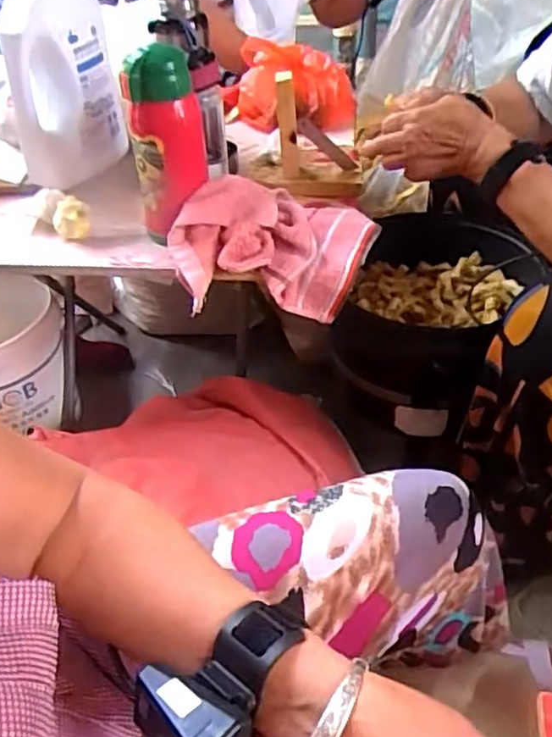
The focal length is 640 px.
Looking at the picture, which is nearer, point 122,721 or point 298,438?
point 122,721

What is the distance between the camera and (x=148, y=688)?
1.041ft

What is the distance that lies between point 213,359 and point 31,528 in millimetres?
1041

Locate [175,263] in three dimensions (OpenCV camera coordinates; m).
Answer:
(-0.112, -0.116, 0.715)

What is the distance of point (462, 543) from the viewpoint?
19.57 inches

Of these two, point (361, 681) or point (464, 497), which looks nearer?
point (361, 681)

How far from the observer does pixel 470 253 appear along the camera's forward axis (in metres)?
1.025

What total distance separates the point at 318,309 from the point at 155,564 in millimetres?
410

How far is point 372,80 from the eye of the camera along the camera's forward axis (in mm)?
1332

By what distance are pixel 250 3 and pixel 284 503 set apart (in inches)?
44.46

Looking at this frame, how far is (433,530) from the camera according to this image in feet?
1.598

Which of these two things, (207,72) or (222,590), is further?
(207,72)

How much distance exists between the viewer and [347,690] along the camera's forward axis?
0.303 m

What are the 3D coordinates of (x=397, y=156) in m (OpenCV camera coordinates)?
(0.137, -0.240, 0.748)

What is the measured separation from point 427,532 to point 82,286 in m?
1.183

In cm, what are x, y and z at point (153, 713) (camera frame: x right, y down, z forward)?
(-6.1, 17.2, 31.1)

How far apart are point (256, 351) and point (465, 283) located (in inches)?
19.99

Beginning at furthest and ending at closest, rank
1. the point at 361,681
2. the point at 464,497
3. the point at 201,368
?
the point at 201,368, the point at 464,497, the point at 361,681

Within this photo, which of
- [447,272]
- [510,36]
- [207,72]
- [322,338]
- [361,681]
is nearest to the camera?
[361,681]

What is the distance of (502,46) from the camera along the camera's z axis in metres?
2.366

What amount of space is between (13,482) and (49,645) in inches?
4.14

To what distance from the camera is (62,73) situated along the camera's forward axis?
79.8cm

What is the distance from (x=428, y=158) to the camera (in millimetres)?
735
